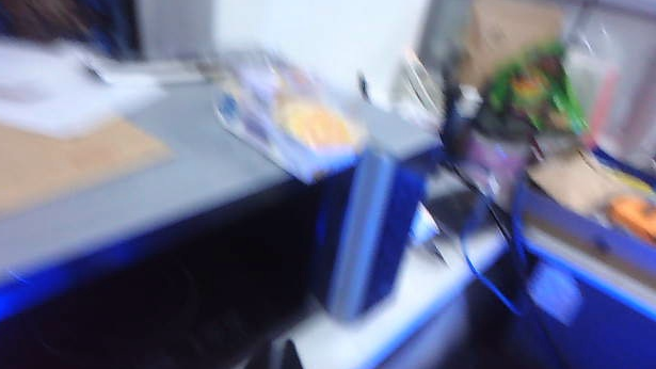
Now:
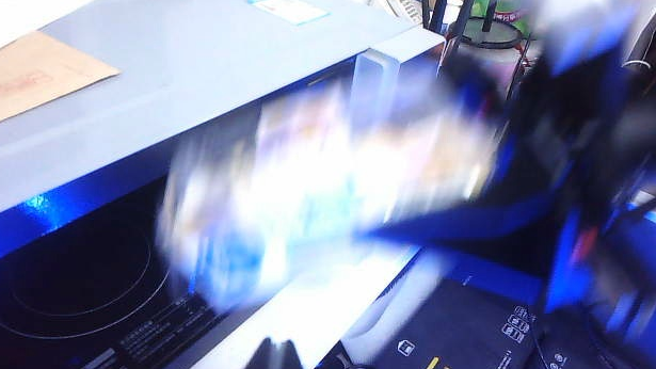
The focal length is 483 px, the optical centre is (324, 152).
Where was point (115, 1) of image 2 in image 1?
[176, 94]
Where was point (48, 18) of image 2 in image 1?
[124, 106]
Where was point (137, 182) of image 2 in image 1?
[174, 241]
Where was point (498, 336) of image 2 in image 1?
out of view
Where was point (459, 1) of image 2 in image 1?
[478, 96]
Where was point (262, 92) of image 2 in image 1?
[279, 177]
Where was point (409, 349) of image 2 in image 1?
out of view
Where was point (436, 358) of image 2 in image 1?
out of view
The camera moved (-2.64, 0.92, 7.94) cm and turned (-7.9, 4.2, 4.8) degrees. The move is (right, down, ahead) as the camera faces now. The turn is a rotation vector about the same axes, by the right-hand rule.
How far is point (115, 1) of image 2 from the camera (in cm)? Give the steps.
Same point in image 1: (176, 94)
Lens distortion: small
Without the rotation = (176, 94) rotated by (7.9, -4.2, -4.8) degrees = (124, 37)
Parallax in y = 37 - 1 = 36 px
Pixels from centre = 37 - 152 = -115 px
Depth = (focal length * move down - pixels from centre * move ahead) / parallax = (483 * 0.92 - (-115) * 7.94) / 36 = (444.36 - (-913.1)) / 36 = 1357.46 / 36 = 37.7 cm
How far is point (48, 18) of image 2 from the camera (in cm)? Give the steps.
Same point in image 1: (124, 106)
Lens distortion: small
Without the rotation = (124, 106) rotated by (7.9, -4.2, -4.8) degrees = (70, 54)
Parallax in y = 54 - 18 = 36 px
Pixels from centre = 54 - 152 = -98 px
Depth = (focal length * move down - pixels from centre * move ahead) / parallax = (483 * 0.92 - (-98) * 7.94) / 36 = (444.36 - (-778.12)) / 36 = 1222.48 / 36 = 34.0 cm
